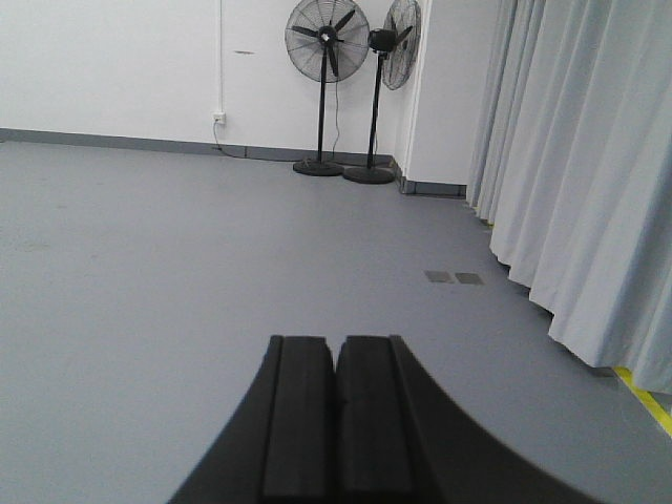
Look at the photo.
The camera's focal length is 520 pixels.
What's farther from the viewpoint: the surface at (117,166) or the surface at (33,190)?
Answer:
The surface at (117,166).
What's farther from the viewpoint: the surface at (492,313) or the surface at (53,361)?
Answer:
The surface at (492,313).
Please tell me the depth of the surface at (76,259) as seen from the camera.
Answer:
About 221 cm.
Is the surface at (209,239) more distant from the camera than 160 cm?
Answer:
Yes.
Distance of the surface at (414,268) from the lens?
Answer:
About 238 cm.
What's the as-the-crow-flies distance from the surface at (33,190) to the surface at (76,259)?
Answer:
About 110 cm.
